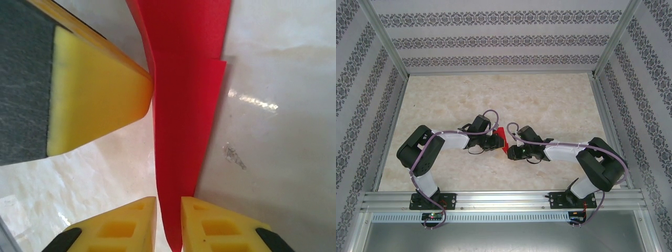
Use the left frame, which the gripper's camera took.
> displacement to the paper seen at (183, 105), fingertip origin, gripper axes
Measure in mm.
right: 6, then up: 42, then forward: 17
